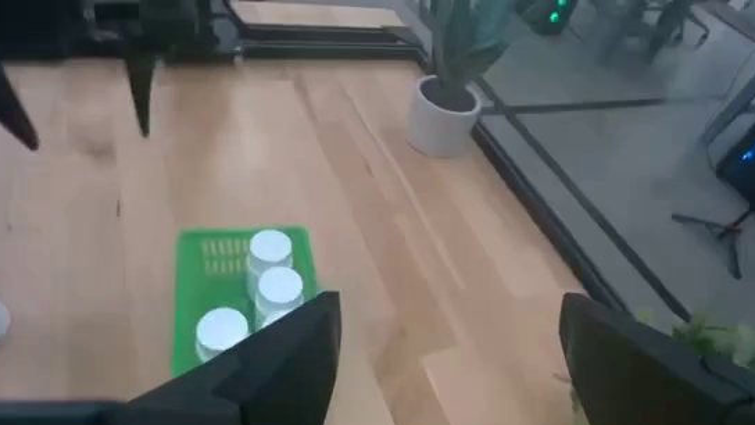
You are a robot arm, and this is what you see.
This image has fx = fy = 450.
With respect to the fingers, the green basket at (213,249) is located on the left.
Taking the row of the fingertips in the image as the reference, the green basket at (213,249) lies above it.
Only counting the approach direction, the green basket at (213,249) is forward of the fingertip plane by 12in.
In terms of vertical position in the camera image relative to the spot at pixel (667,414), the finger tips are further up.
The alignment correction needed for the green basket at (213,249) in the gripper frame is 8in left and 4in down.
